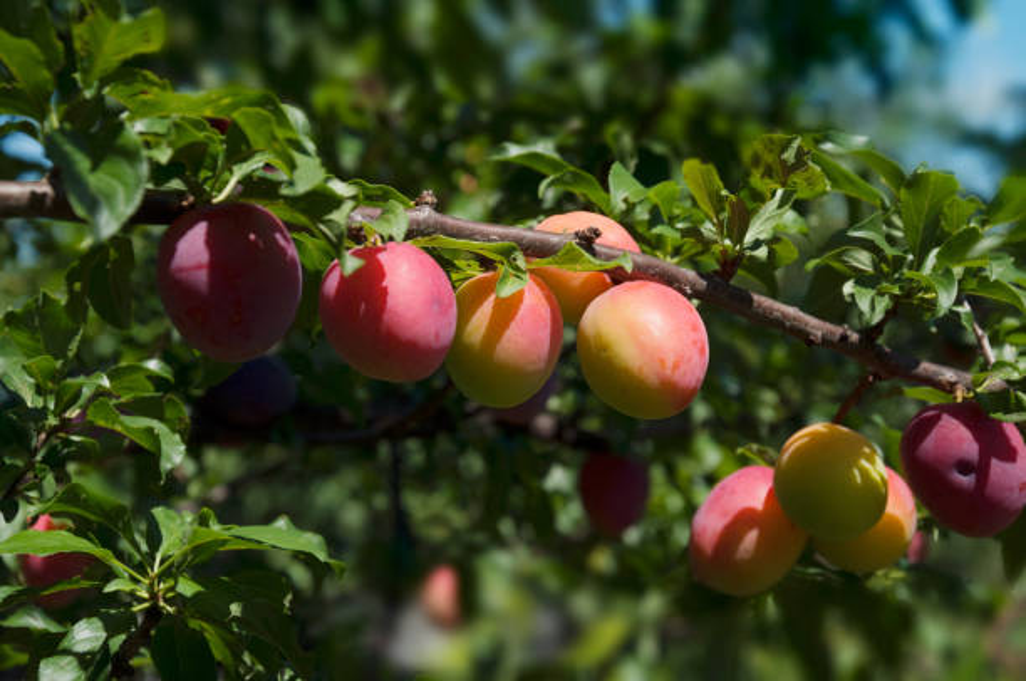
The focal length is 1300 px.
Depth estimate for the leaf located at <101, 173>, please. Approx. 0.296 metres.
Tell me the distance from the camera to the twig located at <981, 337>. Approx. 0.406 metres.
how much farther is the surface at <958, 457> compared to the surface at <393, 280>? Approx. 0.059 metres.
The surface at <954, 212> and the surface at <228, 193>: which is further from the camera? The surface at <954, 212>.
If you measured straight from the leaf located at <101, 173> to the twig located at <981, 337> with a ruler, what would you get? Approx. 0.267 metres.
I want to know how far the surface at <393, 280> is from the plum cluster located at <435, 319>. Approx. 0.015 metres.
